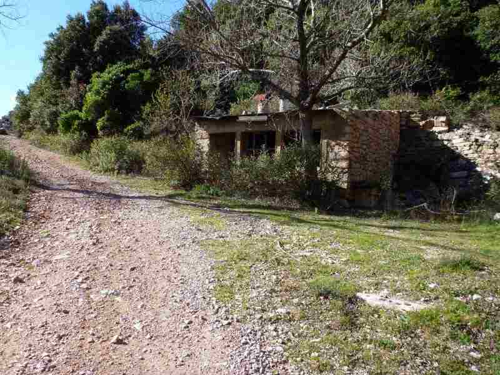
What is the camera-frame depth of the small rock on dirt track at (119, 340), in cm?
288.5
